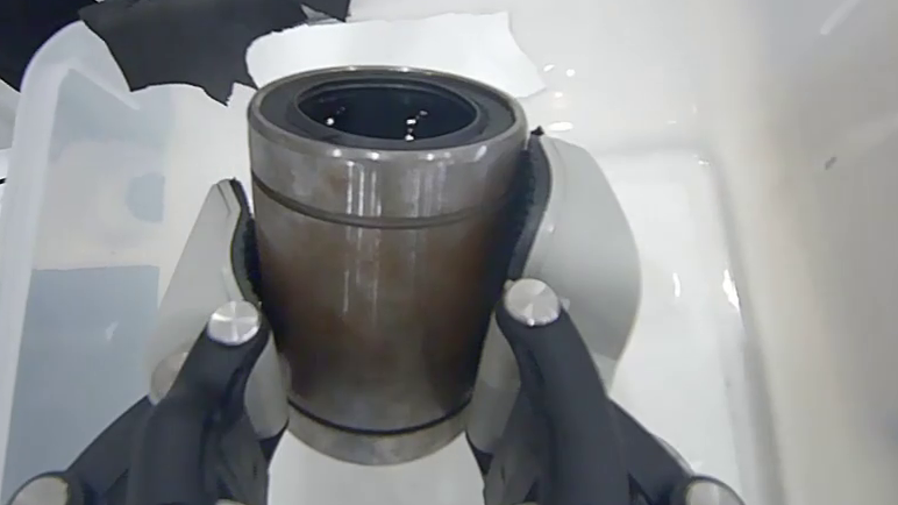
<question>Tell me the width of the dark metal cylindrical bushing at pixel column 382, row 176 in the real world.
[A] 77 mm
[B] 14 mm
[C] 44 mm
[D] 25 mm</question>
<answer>C</answer>
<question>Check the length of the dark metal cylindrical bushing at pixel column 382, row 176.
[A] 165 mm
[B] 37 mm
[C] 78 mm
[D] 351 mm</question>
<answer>C</answer>
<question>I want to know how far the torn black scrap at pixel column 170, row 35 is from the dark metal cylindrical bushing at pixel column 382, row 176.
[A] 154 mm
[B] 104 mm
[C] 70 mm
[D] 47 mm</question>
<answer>C</answer>
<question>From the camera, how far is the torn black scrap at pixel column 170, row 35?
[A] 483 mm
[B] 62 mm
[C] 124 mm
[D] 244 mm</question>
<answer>C</answer>
